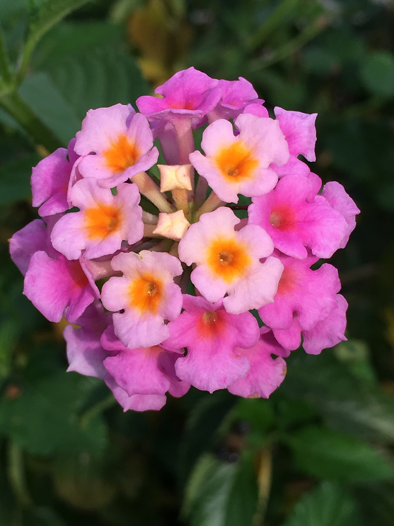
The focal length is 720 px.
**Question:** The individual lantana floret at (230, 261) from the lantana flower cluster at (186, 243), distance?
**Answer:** 0.5 cm

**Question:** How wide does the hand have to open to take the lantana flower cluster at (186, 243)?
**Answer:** 3.1 cm

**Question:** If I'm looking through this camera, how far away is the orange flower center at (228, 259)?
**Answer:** 6.7 cm

